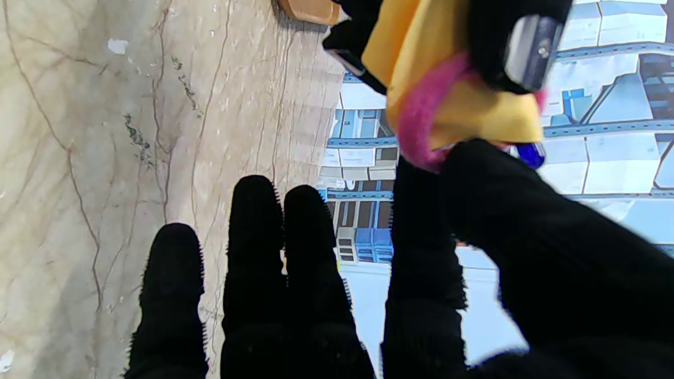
The point at (482, 196) or the point at (655, 44): which one is farther away from the camera?
(A) the point at (655, 44)
(B) the point at (482, 196)
Answer:
(A) the point at (655, 44)
distance camera the point at (28, 186)
(A) 9.9 inches
(B) 2.9 inches
(C) 18.5 inches
(D) 5.3 inches
Answer:
(D) 5.3 inches
Tell me: the point at (277, 332) or the point at (355, 186), which is nearer the camera?
(A) the point at (355, 186)
(B) the point at (277, 332)
Answer:
(B) the point at (277, 332)
Compute the depth of the point at (567, 185) in camera coordinates.
(A) 18.7 inches
(B) 30.5 inches
Answer:
(A) 18.7 inches
How far into the scene is the point at (503, 111), counting from the camera?
(A) 6.7 inches
(B) 10.7 inches
(C) 2.6 inches
(D) 4.2 inches
Answer:
(D) 4.2 inches
I need the actual distance from the point at (277, 332) to the point at (567, 185), not the on-screen one.
(A) 70.2 inches
(B) 37.4 inches
(C) 19.9 inches
(D) 10.6 inches
Answer:
(C) 19.9 inches
Distance, the point at (503, 111) to the point at (355, 186)?
(A) 17.7 inches
(B) 56.8 inches
(C) 31.7 inches
(D) 101.8 inches
Answer:
(A) 17.7 inches
